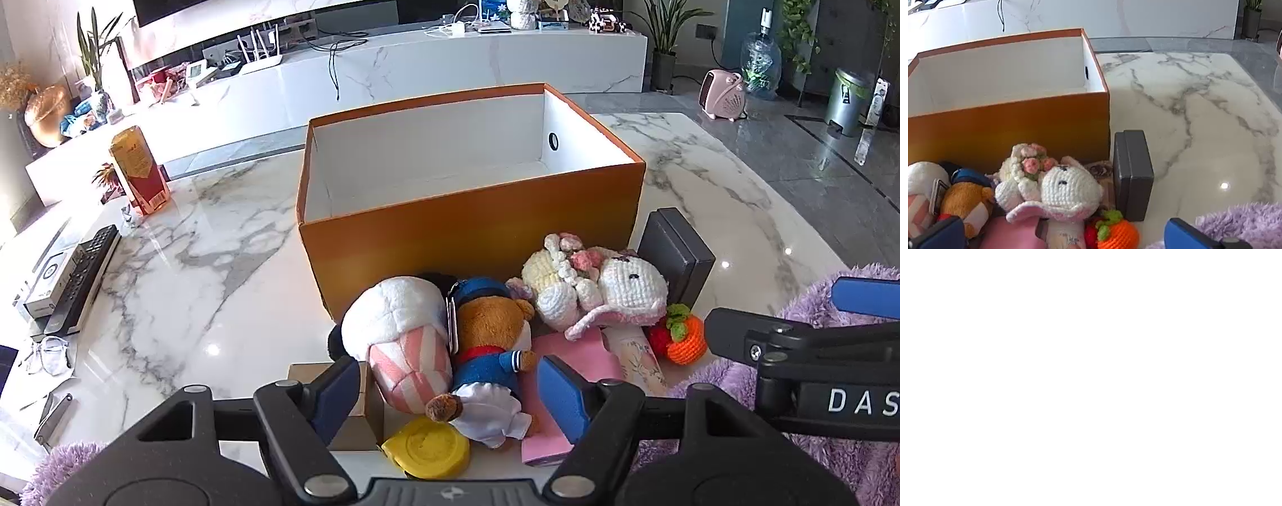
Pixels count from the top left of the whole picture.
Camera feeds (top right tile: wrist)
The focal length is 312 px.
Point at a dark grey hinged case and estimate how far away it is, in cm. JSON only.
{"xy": [1132, 173], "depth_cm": 30.0}
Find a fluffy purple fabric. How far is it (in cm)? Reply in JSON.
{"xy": [1257, 230], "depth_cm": 16.1}
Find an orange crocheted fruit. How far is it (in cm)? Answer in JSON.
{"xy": [1118, 239], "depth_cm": 28.6}
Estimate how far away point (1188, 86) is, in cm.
55.7
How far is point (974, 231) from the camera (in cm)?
29.0
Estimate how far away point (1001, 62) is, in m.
0.52
